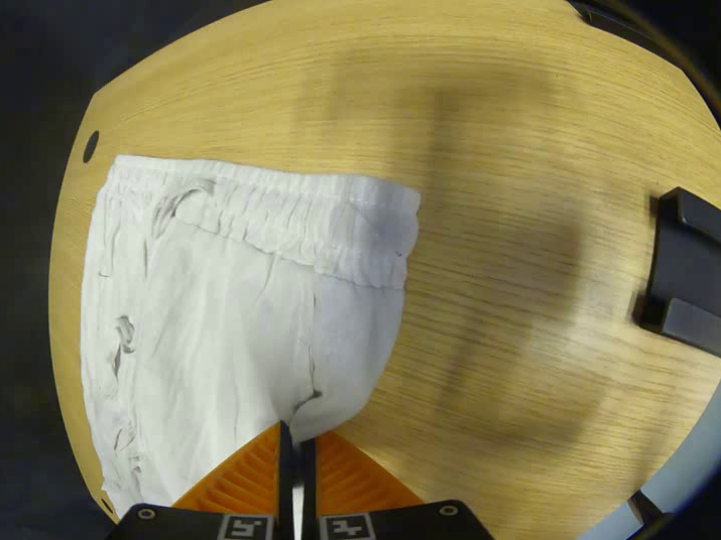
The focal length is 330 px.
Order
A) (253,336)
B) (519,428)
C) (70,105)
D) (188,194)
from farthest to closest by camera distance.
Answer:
(70,105), (188,194), (253,336), (519,428)

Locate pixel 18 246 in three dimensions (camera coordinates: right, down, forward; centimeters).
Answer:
(-56.8, -6.4, 31.0)

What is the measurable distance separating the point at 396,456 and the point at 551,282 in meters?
0.110

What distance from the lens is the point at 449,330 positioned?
0.413ft

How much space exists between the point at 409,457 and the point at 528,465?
0.059m

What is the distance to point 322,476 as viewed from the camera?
8.8cm

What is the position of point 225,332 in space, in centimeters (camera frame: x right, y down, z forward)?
(-7.1, 3.8, 15.7)

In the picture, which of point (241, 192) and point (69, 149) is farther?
point (69, 149)

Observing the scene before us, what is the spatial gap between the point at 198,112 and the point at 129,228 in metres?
0.124

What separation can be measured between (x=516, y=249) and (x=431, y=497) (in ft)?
0.442

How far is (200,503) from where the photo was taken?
62mm

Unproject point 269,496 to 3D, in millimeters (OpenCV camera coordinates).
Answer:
(-23, 78, 72)

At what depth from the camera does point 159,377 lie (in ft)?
0.584

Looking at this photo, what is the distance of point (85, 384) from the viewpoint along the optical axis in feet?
0.851

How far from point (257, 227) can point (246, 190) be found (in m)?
0.028

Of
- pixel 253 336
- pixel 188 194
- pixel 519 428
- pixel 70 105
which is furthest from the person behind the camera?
pixel 70 105

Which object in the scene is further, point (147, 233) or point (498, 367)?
point (147, 233)

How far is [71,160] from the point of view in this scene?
362 millimetres

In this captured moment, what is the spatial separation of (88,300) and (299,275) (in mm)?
284

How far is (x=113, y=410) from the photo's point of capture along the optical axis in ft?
0.725

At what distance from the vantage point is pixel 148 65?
0.266 m

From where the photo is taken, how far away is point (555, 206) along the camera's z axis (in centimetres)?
11.0

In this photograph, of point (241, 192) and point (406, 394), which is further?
point (241, 192)
